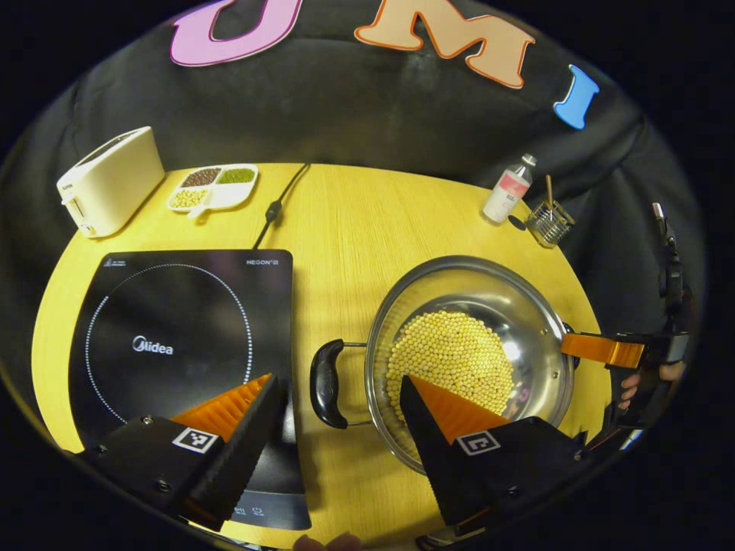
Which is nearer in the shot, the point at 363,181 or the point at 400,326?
the point at 400,326

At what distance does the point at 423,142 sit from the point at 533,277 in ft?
1.268

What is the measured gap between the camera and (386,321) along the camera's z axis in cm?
20.4

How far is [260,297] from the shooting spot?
0.212 m

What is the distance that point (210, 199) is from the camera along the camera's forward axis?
1.074ft

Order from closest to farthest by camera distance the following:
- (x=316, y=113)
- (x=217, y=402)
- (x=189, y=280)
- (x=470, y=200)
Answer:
(x=217, y=402)
(x=189, y=280)
(x=316, y=113)
(x=470, y=200)

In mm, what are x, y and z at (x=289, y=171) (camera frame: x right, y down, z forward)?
(-152, -241, 434)

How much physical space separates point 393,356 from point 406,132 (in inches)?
18.63

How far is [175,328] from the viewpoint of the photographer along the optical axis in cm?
16.4

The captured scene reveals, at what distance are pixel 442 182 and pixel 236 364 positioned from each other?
0.581 meters

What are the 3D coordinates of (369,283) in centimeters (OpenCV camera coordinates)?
(0.3, 1.2, 31.2)

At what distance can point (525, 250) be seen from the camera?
459mm

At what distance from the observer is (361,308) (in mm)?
287

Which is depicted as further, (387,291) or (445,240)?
(445,240)

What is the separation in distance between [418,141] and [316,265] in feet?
1.265

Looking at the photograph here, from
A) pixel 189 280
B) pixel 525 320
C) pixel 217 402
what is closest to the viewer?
pixel 217 402

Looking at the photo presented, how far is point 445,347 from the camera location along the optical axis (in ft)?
0.821

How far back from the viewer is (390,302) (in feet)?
0.683

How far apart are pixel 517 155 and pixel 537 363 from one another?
55.6cm

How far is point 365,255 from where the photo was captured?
13.42 inches

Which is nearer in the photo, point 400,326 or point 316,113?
point 400,326

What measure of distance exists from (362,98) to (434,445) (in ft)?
1.740

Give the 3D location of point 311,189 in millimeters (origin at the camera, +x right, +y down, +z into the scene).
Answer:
(-97, -178, 410)
